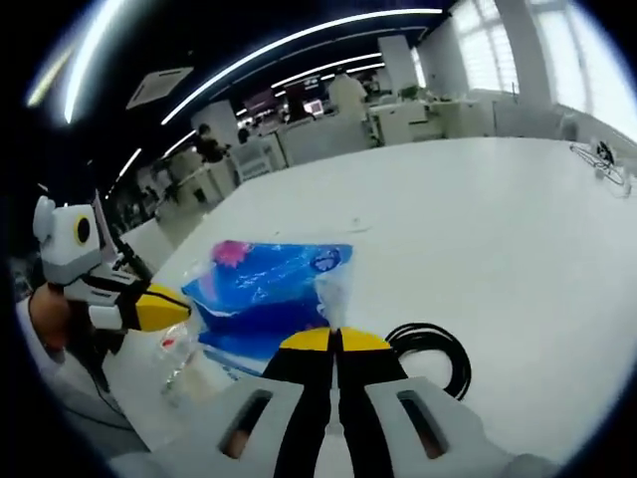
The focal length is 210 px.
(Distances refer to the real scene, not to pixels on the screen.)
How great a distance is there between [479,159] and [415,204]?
36.9 centimetres

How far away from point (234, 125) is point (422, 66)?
5.315 meters

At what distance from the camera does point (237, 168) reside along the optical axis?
9.405 feet

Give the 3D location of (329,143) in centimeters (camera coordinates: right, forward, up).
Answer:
(0.4, 110.1, 49.9)

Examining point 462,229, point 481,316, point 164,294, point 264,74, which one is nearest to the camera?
point 164,294

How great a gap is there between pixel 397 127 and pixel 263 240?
2.742 metres

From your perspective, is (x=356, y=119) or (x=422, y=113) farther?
(x=422, y=113)

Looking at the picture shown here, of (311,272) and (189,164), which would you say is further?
(189,164)

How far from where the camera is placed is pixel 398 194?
505mm

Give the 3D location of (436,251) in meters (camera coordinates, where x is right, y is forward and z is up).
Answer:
(0.180, 0.323, -0.030)

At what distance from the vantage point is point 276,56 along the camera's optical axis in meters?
3.284

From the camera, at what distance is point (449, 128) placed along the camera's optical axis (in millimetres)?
2881

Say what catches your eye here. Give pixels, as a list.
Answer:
- coiled black cable (433, 354)

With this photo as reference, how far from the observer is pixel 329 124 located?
3.502 feet

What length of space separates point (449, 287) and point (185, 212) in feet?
17.288

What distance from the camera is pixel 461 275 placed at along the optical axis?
0.267 metres

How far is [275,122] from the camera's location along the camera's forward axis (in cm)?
312.3

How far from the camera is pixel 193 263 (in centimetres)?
54.5
